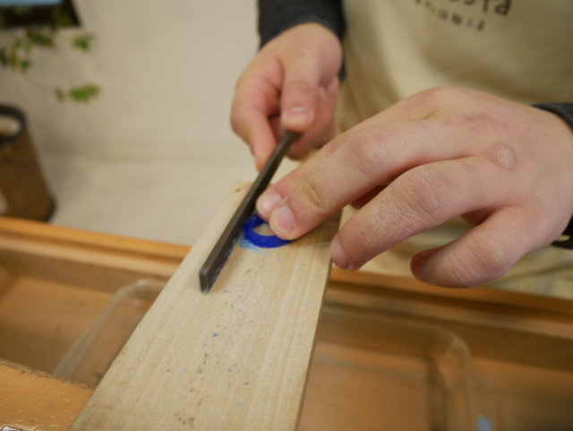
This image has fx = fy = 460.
Input: How distant is point <505, 328> from the blue wax ring at pixel <260, 237> in inches?
Output: 5.7
Input: How distant is point <560, 176> from point <448, 256> in inches?
Output: 2.7
Input: Compute the depth of point <560, 176> in camera coordinates. Use inches.
Output: 8.5
